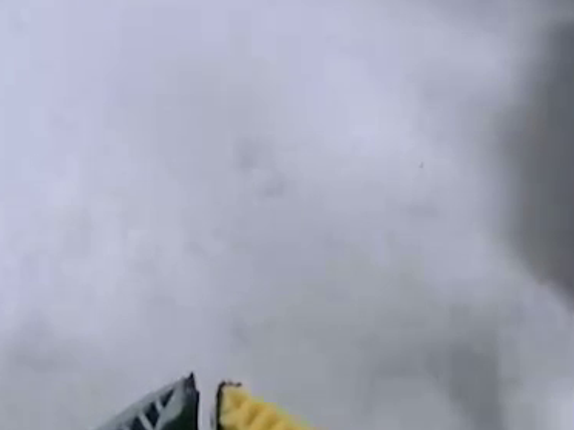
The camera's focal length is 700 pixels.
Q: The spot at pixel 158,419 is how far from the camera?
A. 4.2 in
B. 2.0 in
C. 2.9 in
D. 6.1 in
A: A.
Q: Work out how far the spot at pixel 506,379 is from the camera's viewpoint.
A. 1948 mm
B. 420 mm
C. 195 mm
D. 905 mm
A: C.
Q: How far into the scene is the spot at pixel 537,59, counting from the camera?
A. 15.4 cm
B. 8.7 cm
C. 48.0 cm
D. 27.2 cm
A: D.
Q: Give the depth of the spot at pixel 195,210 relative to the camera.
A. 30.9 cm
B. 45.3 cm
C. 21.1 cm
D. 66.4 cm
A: C.
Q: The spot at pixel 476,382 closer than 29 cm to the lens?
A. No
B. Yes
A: B.
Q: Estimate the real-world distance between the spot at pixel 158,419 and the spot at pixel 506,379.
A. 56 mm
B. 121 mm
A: B.
